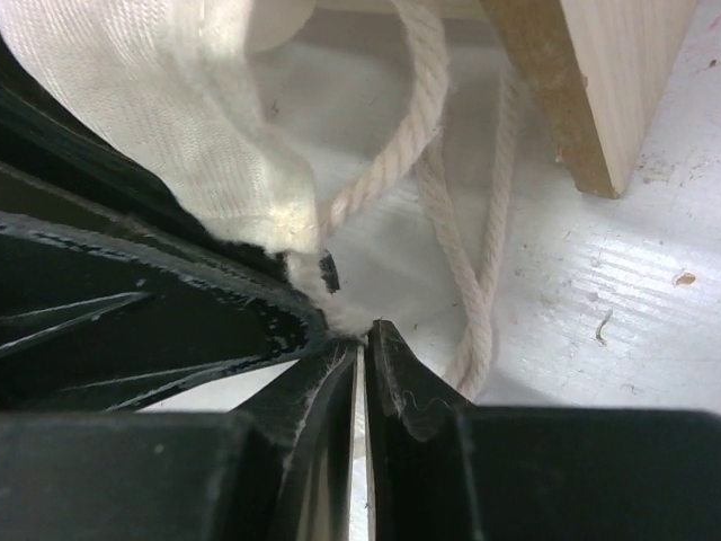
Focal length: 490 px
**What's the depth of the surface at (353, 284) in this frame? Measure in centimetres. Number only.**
20.7

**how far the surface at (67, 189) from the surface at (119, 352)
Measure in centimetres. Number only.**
3.5

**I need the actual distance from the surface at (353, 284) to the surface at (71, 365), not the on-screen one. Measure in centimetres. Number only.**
11.7

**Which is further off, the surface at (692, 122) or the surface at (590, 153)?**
surface at (692, 122)

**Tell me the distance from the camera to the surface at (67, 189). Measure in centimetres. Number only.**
9.1

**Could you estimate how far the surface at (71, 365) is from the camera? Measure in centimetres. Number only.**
10.7

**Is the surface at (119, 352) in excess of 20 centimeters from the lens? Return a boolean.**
False

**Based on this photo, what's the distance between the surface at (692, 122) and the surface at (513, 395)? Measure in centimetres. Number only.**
10.5

